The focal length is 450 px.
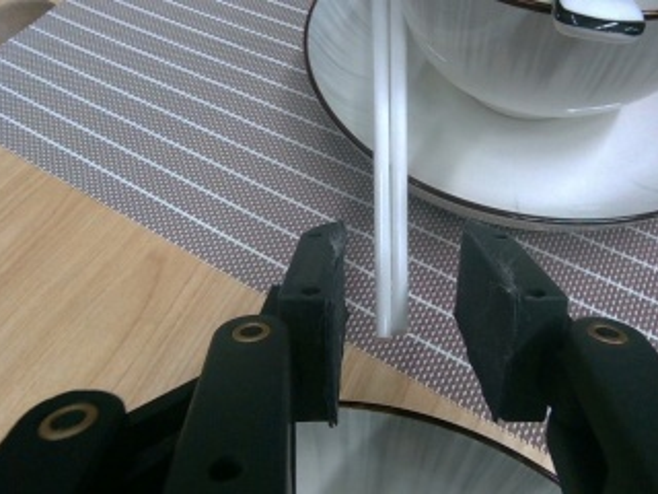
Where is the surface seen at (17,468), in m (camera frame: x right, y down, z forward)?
(-0.035, 0.025, 0.053)

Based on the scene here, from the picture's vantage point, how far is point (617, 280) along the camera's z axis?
148 mm

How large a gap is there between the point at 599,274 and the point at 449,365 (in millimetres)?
63

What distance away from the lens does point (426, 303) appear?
15.2 centimetres

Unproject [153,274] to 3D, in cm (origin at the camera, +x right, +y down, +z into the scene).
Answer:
(-6.4, 1.0, 16.9)

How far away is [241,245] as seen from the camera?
17.1 cm

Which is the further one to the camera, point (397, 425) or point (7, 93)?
point (7, 93)

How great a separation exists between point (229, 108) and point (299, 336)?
0.516ft

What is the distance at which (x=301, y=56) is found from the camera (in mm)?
218

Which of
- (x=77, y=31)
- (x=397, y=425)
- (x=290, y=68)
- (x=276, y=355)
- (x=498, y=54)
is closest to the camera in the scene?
(x=276, y=355)

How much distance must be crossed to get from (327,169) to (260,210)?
0.106 feet

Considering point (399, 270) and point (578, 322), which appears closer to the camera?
point (578, 322)

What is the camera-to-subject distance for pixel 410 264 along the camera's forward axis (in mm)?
160

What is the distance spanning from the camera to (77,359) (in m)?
0.157

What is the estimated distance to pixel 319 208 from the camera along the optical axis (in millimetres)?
175

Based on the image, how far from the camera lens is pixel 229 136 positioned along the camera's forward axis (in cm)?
19.8
